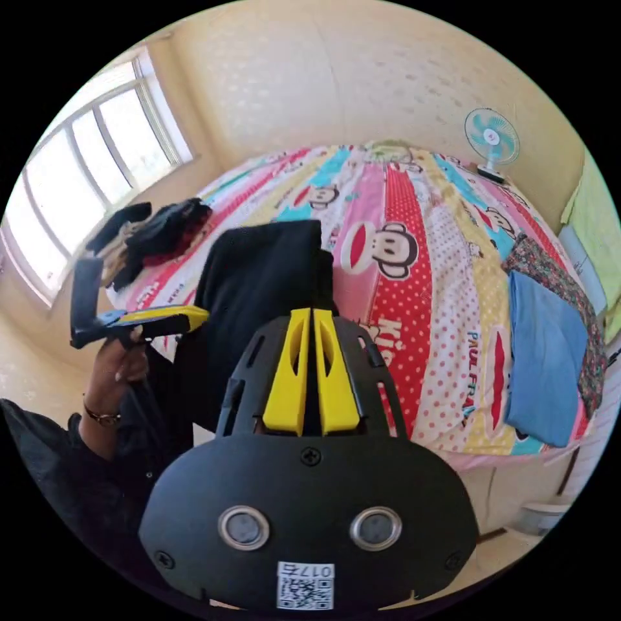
camera range to pixel (426,380) - 21 cm.
farther one between pixel (296,198) and pixel (402,242) - Pixel (296,198).
front-most of the cartoon monkey bedspread at (413,259), pixel (430,334) - Pixel (430,334).
line length pixel (402,242) to the cartoon monkey bedspread at (413,259) - 6 cm.
distance camera to pixel (446,392) - 19 cm.
distance from pixel (426,380) to pixel (446,392) - 3 cm.
